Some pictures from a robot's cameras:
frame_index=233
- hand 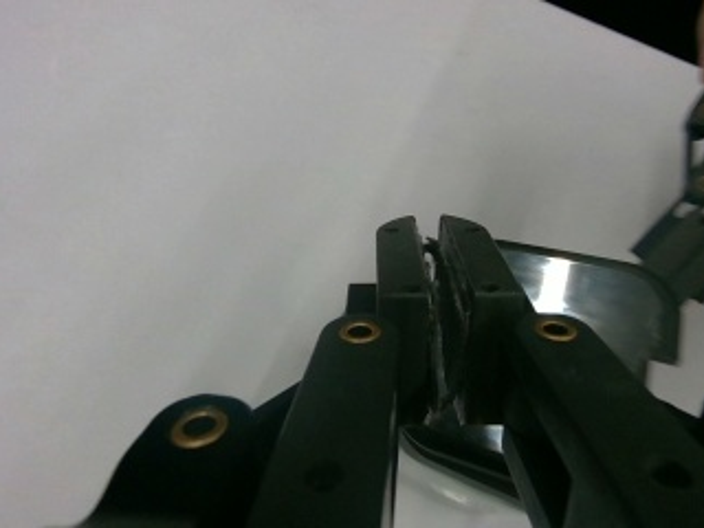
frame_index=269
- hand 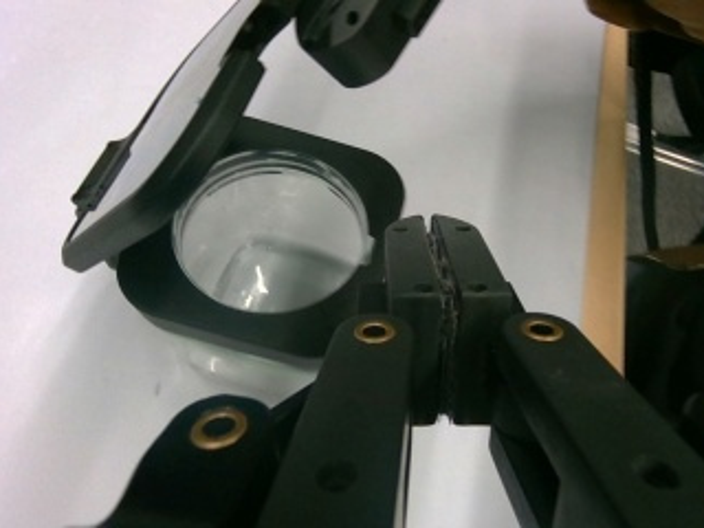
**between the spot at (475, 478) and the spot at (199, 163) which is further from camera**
The spot at (475, 478).

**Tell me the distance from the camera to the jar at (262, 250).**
About 229 millimetres.

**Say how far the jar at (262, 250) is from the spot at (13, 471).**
About 124 millimetres.

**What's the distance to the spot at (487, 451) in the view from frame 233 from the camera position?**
About 138 millimetres.

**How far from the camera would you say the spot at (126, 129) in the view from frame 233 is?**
About 284 millimetres.

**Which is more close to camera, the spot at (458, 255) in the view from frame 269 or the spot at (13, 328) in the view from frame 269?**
The spot at (458, 255) in the view from frame 269.

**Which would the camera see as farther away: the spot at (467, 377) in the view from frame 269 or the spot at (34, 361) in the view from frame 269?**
The spot at (34, 361) in the view from frame 269.

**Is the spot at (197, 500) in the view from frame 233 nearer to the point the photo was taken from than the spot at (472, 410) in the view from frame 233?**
Yes.

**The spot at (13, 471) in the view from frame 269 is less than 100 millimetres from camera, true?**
No.

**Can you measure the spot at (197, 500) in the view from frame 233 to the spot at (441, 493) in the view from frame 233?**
About 189 millimetres.

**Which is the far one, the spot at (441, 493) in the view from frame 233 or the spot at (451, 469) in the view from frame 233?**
The spot at (441, 493) in the view from frame 233.

